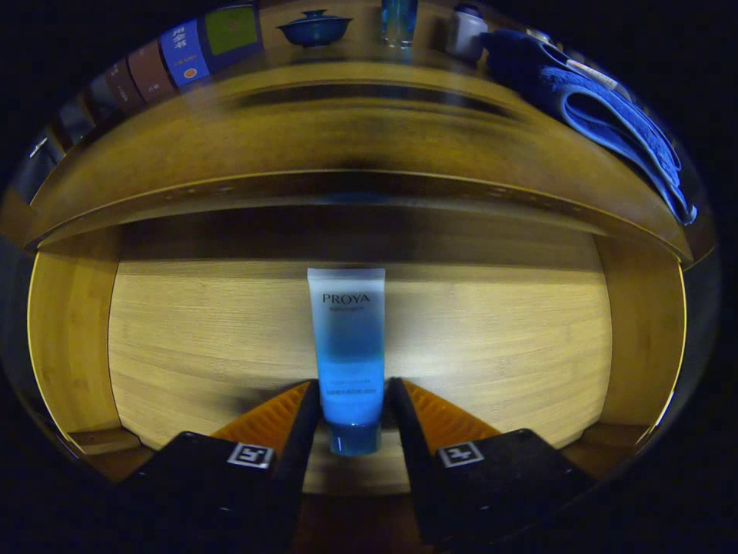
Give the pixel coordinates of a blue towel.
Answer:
(598,108)

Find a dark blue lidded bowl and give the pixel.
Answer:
(315, 29)

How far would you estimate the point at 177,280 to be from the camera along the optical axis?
13.6 cm

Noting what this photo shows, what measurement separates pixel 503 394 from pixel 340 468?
0.123 meters

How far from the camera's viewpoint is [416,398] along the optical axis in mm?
110

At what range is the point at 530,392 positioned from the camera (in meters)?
0.134

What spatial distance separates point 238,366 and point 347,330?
0.078 meters

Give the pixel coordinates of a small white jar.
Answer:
(466, 35)

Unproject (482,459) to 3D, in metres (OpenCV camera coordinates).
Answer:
(0.036, 0.062, 0.050)

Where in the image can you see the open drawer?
(68, 332)

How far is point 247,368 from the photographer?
128 millimetres

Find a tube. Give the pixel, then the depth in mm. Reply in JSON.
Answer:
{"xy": [347, 346], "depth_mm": 113}

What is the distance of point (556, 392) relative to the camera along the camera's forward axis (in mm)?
136

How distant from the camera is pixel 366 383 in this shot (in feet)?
0.369

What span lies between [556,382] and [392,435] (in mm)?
134

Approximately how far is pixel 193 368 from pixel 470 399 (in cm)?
18.1

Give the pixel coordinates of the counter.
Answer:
(352,77)

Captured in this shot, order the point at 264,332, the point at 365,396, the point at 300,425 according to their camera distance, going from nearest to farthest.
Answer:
the point at 300,425, the point at 365,396, the point at 264,332

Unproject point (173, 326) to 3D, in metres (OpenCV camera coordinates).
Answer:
(-0.133, 0.037, 0.130)

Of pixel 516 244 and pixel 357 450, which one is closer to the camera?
pixel 357 450

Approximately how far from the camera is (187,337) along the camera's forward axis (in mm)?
130

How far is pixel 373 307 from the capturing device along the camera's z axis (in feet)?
0.380
